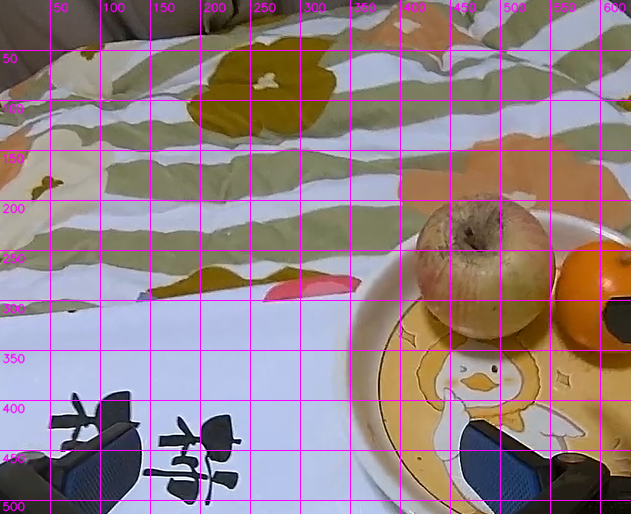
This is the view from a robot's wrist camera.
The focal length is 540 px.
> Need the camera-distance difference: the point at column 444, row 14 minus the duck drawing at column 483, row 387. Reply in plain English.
The difference in camera distance, the point at column 444, row 14 minus the duck drawing at column 483, row 387, is 74.4 cm.
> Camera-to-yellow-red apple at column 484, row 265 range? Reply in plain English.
Relative to the camera, the yellow-red apple at column 484, row 265 sits at a depth of 23.8 cm.
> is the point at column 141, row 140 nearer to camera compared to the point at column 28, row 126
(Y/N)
Y.
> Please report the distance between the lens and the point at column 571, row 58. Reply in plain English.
Relative to the camera, the point at column 571, row 58 sits at a depth of 82.8 cm.
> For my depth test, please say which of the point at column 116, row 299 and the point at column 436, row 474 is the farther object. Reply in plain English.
Between the point at column 436, row 474 and the point at column 116, row 299, the one that lies farther from the camera is the point at column 116, row 299.
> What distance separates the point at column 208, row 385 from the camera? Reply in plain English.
The picture puts the point at column 208, row 385 at a depth of 28.9 cm.
